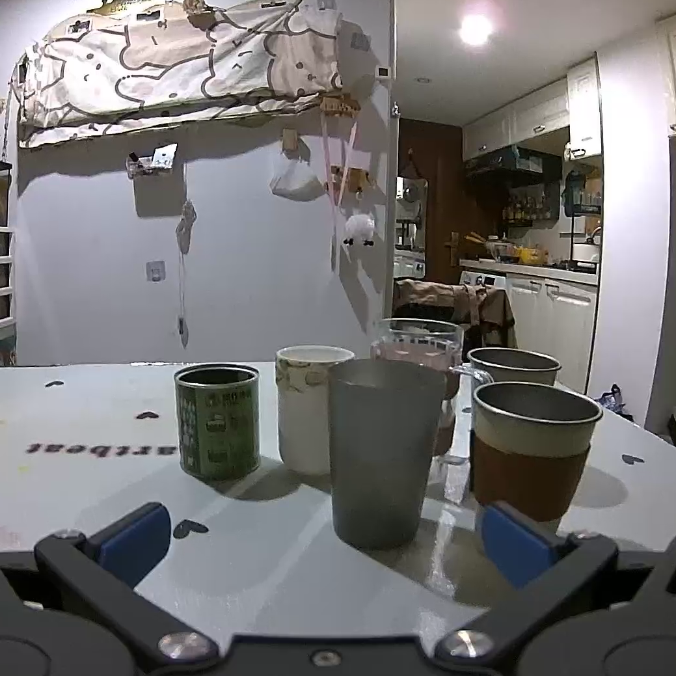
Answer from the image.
Moving straight from the camera at a steady speed, which of the white cup near 304,367 or the brown-sleeved cup near 531,444 would be reached sooner? Format: JSON -> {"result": "the brown-sleeved cup"}
If the white cup near 304,367 and the brown-sleeved cup near 531,444 swapped places, on which side of the brown-sleeved cup near 531,444 would the white cup near 304,367 then be in the image, left or right? Format: JSON -> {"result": "right"}
To set a cup at the far left of the pair in the image, next to which object should it go, the grey tumbler or the brown-sleeved cup near 531,444? Format: JSON -> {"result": "the grey tumbler"}
Which half of the photo could be discarded by mistake without losing the green mug, left or right? Format: JSON -> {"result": "right"}
For a person standing opposite the camera and facing it, which side of the grey tumbler is the green mug on from their point of view, left or right? Format: JSON -> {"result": "right"}
